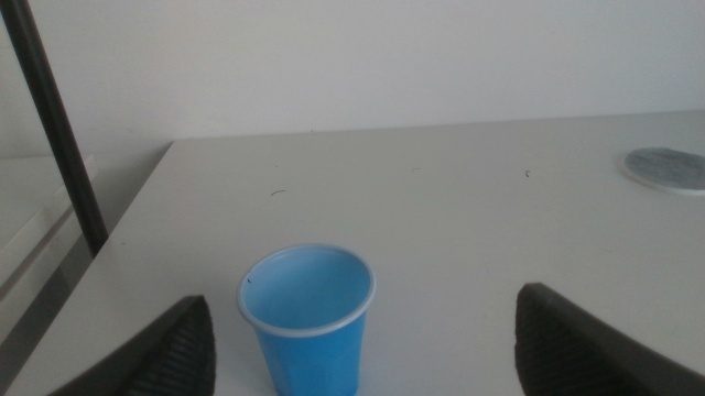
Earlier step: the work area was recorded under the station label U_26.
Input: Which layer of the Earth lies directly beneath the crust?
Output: The mantle lies directly beneath the Earth's crust.
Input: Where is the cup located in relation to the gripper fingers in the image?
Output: The cup is between the two dark gripper fingers.
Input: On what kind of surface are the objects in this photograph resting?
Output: A pale, flat tabletop.
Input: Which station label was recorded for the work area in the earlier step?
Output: The recorded station label was U_26.
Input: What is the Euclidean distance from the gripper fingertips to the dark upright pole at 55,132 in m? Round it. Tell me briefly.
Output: 0.38 metres from the fingertips.
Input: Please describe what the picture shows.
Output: The picture shows a blue cup with a pale rim between two dark gripper fingers, with a flat grey disc farther back on a pale surface in front of a plain wall.
